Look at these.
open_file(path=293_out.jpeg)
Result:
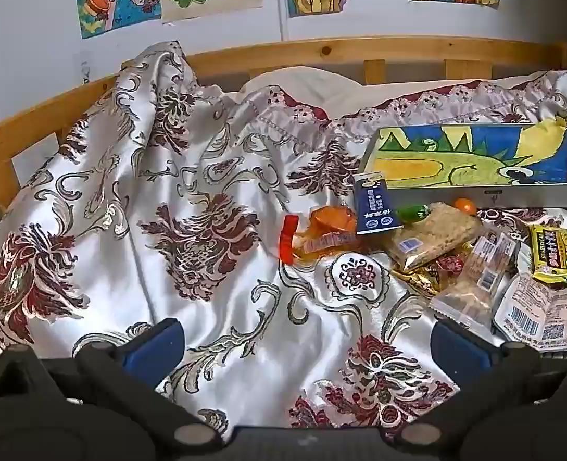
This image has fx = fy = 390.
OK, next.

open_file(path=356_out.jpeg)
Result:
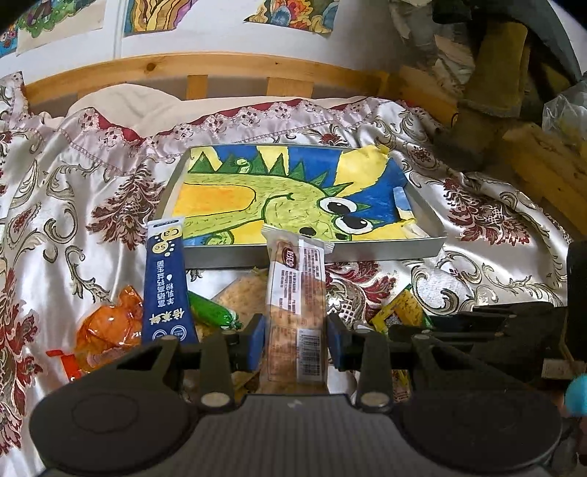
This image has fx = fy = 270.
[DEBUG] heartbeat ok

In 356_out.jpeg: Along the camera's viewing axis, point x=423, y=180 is 44.7 cm out.
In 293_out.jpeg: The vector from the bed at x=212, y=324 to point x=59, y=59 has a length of 99.1 cm.
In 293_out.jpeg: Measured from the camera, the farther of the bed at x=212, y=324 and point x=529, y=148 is point x=529, y=148.
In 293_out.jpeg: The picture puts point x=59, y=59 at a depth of 89.2 cm.
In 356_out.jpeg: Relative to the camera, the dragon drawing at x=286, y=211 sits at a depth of 36.4 cm.
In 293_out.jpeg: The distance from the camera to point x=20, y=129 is 46.4 cm.
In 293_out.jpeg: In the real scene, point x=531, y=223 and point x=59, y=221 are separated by 54.8 cm, point to point.
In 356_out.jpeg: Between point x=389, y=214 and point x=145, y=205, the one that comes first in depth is point x=145, y=205.
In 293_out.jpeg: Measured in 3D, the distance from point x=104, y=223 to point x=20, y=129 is 28.5 cm.
